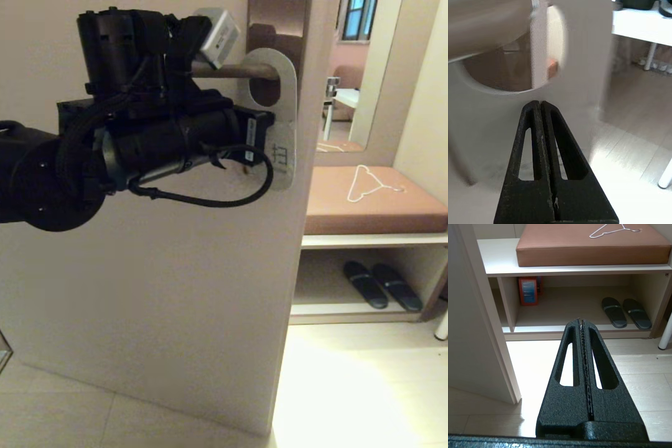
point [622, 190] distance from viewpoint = 1169 mm
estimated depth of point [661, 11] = 916 mm
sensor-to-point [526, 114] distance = 124 mm
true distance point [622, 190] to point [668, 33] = 713 mm
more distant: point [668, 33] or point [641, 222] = Point [641, 222]
